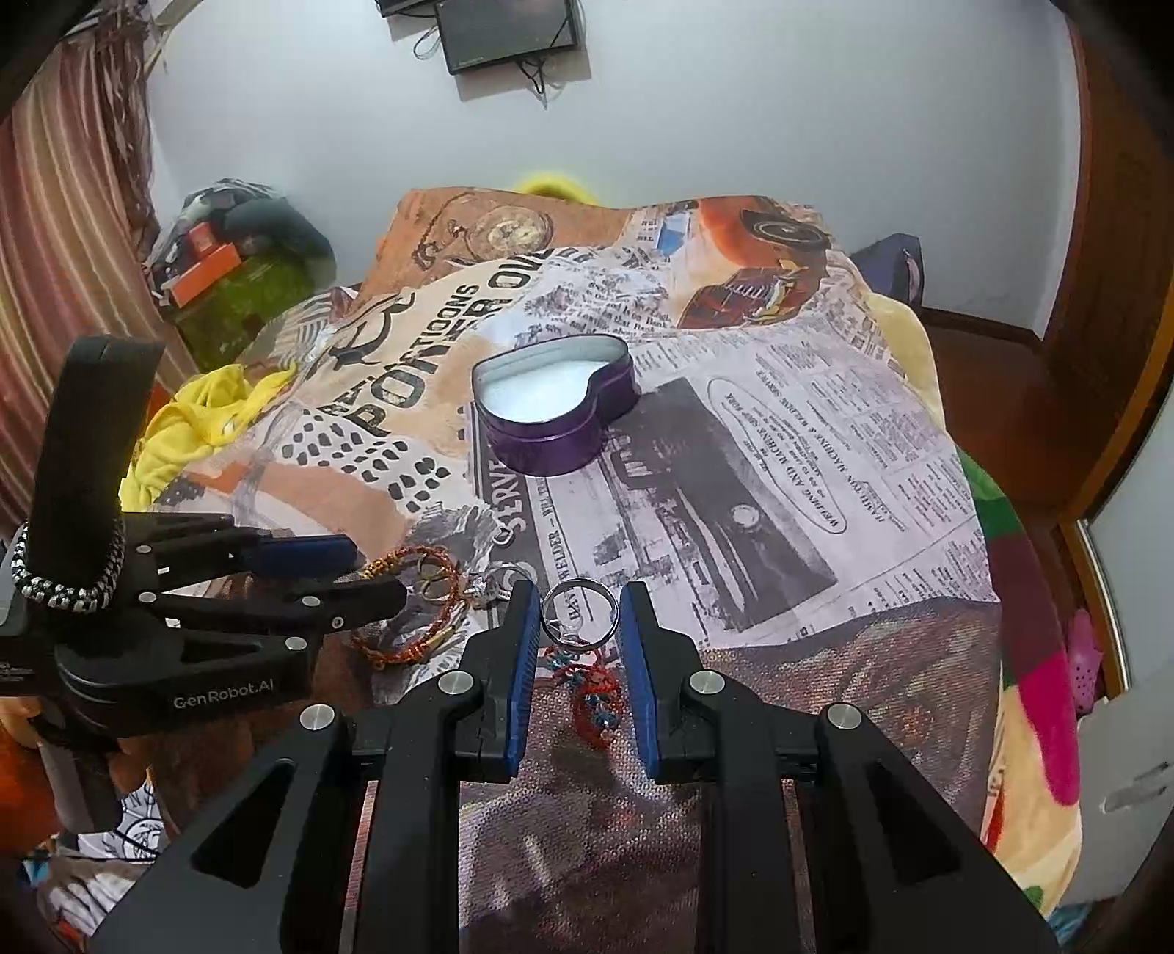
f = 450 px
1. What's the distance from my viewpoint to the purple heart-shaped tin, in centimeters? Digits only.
25.1
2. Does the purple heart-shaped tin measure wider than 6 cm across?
Yes
